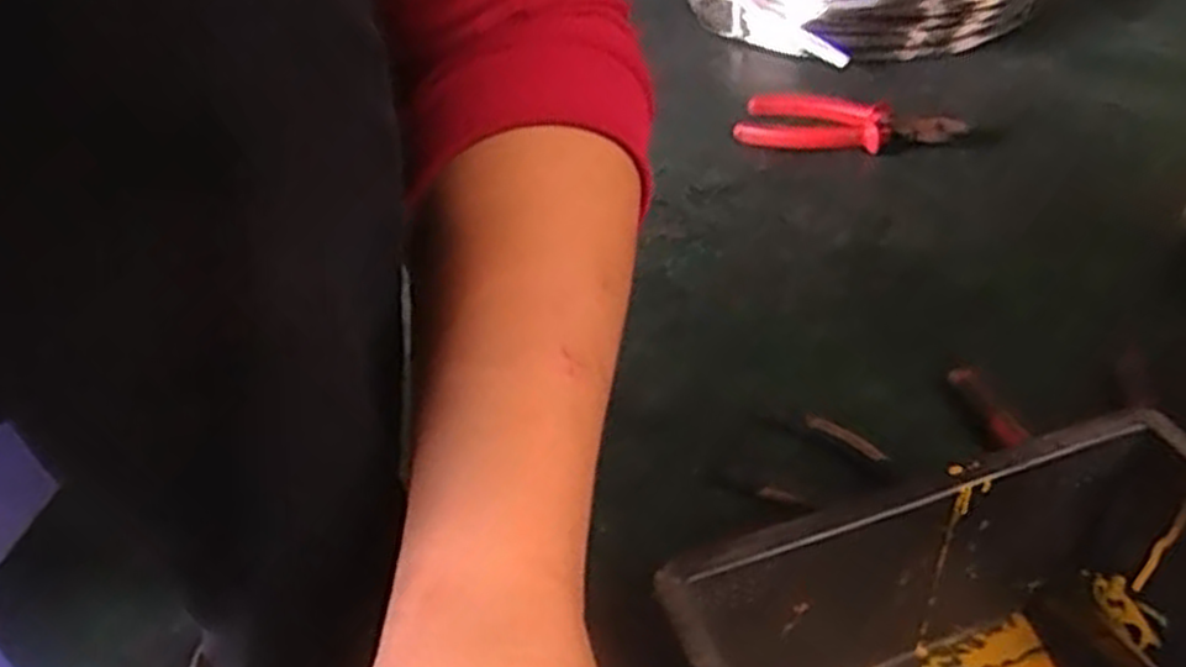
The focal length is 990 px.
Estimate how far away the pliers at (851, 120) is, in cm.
85.0
